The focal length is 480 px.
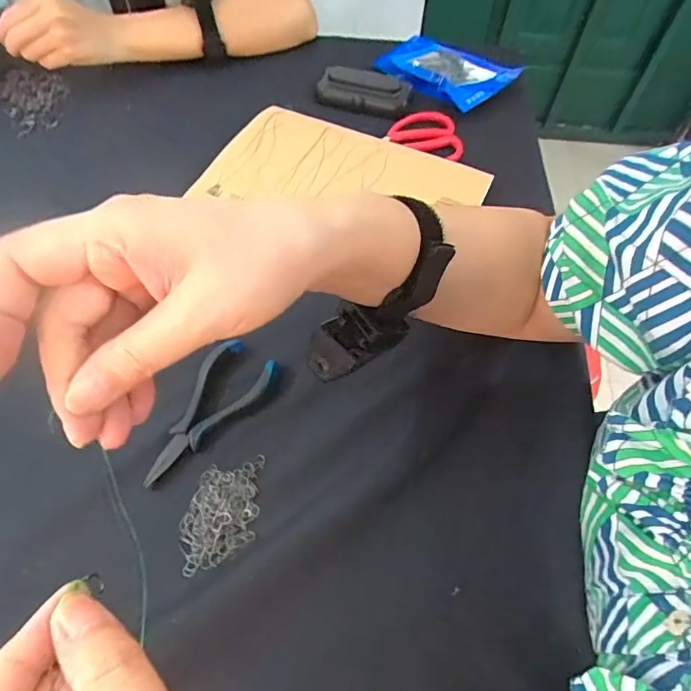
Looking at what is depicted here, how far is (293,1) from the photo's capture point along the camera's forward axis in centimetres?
61.1

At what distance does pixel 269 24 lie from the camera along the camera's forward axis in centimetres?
66.0

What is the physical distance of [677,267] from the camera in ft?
0.771

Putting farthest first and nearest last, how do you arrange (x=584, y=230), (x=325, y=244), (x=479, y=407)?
(x=479, y=407) → (x=584, y=230) → (x=325, y=244)

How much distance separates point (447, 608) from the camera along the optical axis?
30.0cm

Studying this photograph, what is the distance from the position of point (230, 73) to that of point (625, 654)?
662mm

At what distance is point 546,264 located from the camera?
32.1cm

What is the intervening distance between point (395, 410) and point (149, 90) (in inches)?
20.79

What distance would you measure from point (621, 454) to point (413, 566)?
152 millimetres

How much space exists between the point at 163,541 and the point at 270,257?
0.219 metres

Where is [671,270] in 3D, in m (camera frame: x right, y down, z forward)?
(0.159, -0.037, 0.237)

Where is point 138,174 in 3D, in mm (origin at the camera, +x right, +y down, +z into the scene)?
(-300, -248, 700)

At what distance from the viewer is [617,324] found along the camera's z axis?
0.278 metres

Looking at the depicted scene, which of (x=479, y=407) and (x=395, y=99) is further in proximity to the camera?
(x=395, y=99)

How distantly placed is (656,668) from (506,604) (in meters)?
0.099

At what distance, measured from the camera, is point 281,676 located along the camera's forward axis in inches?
11.08

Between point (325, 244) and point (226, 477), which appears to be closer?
point (325, 244)

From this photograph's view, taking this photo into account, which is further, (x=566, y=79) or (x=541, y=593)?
(x=566, y=79)

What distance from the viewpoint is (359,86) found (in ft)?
1.772

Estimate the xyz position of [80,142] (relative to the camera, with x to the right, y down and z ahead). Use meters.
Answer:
(-0.356, -0.274, 0.652)

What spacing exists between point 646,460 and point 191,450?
276 mm

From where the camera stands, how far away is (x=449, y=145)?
52.5 centimetres

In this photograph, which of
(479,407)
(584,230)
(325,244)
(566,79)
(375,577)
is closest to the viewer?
(325,244)
